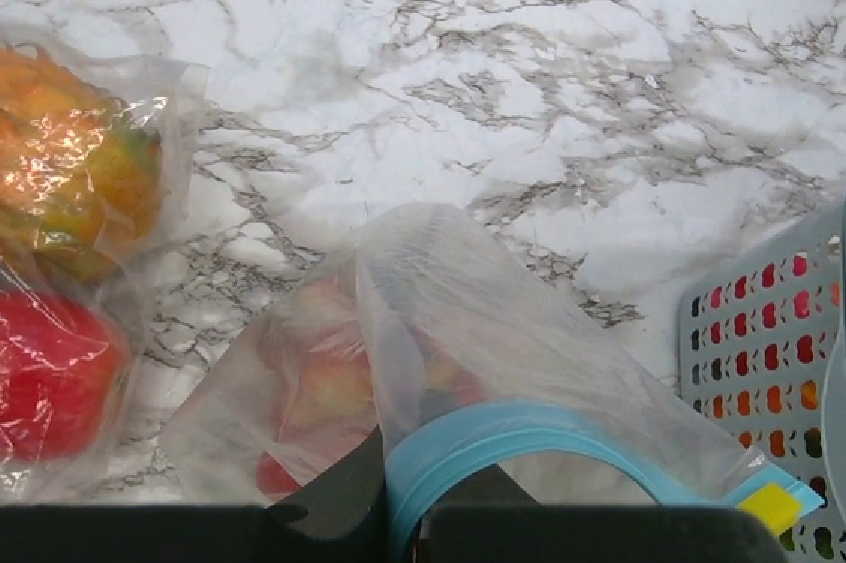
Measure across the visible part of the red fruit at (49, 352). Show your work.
Physical size: about 7.0 cm
Edge pixels: (49, 295), (49, 458)
Apparent size = 458 - 295 = 163 px
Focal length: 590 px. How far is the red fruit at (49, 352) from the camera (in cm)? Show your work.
Depth = focal length * physical size / apparent size = 590 * 7.0 / 163 = 25.3 cm
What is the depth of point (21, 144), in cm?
22.8
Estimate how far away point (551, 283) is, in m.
0.39
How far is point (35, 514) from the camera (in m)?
0.03
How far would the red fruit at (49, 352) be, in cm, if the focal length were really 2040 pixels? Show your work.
Depth = focal length * physical size / apparent size = 2040 * 7.0 / 163 = 87.6 cm
